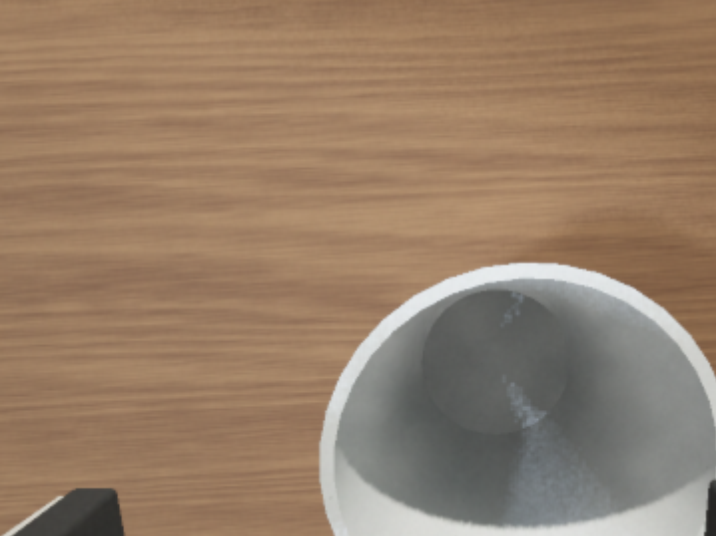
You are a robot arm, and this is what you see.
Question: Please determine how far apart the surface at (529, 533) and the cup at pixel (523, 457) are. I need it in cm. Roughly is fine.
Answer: 4 centimeters

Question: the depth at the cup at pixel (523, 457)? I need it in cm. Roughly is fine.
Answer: 21 centimeters

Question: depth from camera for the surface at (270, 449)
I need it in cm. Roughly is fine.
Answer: 25 centimeters

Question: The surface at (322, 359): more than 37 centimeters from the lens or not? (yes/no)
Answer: No

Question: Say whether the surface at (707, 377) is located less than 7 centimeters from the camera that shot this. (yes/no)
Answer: No

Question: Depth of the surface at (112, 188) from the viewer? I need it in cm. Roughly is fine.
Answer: 25 centimeters

